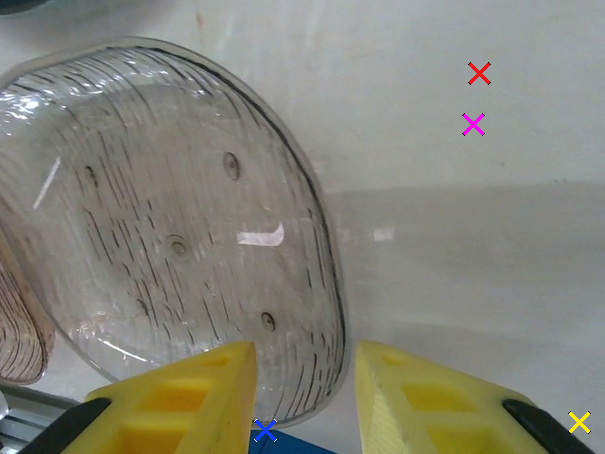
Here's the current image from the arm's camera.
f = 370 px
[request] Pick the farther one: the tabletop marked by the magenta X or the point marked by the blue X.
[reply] The point marked by the blue X
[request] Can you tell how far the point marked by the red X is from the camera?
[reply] 86 mm
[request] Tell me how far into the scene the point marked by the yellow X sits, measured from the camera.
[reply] 116 mm
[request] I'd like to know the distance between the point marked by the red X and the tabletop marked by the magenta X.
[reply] 12 mm
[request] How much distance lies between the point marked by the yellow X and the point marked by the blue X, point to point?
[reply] 121 mm
